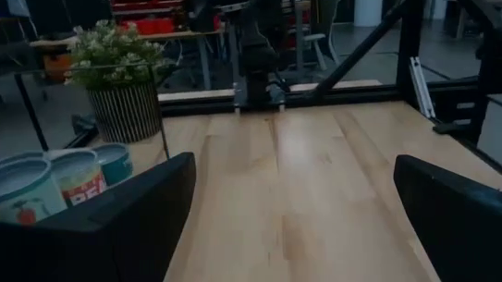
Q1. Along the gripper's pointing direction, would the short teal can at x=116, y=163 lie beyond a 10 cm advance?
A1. Yes

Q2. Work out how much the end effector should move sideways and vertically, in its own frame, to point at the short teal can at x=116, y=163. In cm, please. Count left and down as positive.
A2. 22.5, 13.9

